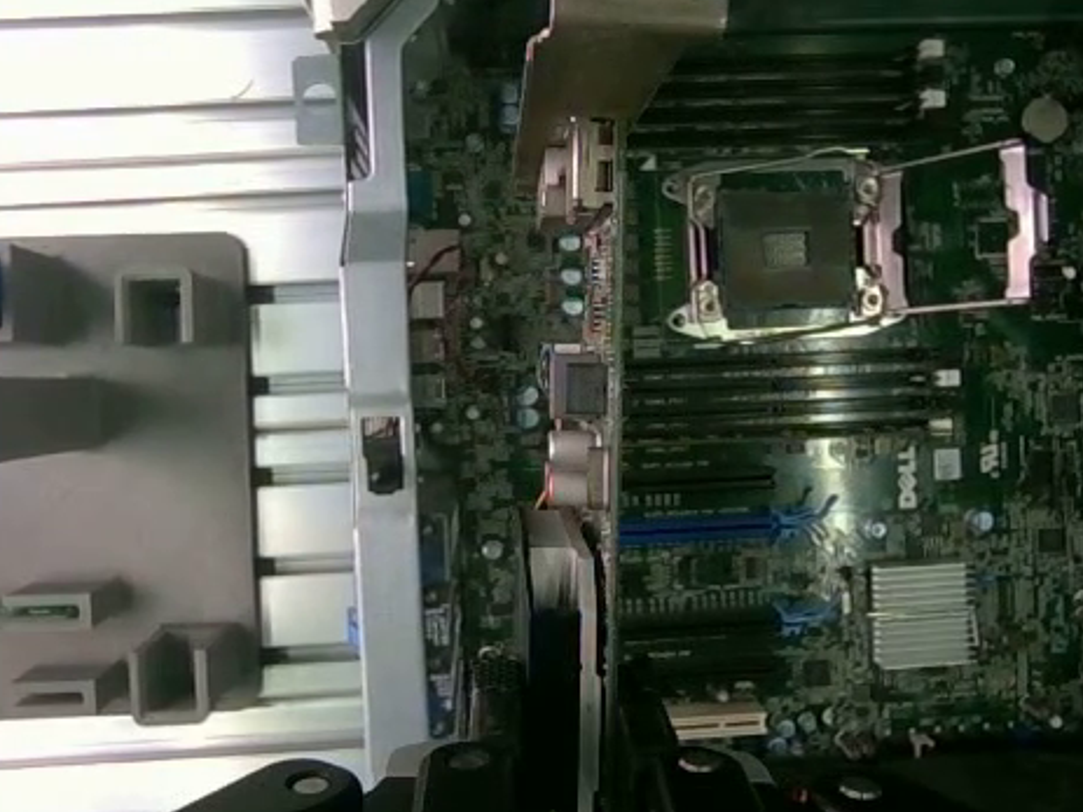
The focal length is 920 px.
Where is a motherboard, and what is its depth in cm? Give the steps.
Location: (836, 293)
Opposite edges: (750, 44), (773, 757)
Size in pixels = √((773 − 750)² + (757 − 44)²) = 713 px
Actual size ≈ 30.2 cm
Depth = focal length × actual size ÷ size in pixels = 920 × 30.2 ÷ 713 = 39.0 cm
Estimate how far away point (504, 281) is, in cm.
38.6
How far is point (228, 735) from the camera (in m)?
0.407
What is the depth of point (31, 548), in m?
0.396
